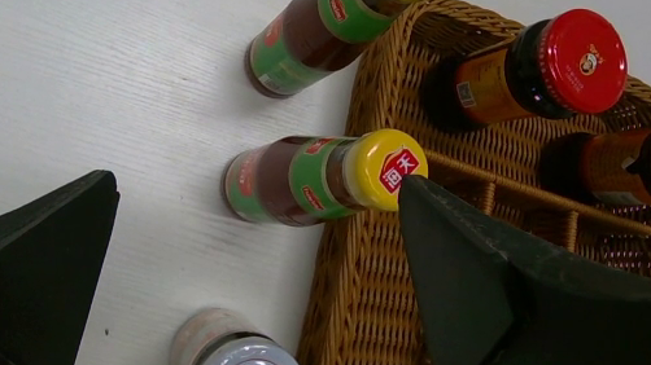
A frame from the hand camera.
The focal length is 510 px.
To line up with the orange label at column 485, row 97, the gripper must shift right.
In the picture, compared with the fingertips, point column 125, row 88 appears higher.
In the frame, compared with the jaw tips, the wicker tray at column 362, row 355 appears lower.
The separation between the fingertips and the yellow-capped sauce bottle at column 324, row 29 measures 14.7cm.
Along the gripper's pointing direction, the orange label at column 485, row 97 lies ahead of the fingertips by 16.4cm.
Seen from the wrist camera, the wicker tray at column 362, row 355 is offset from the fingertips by 7.2cm right.
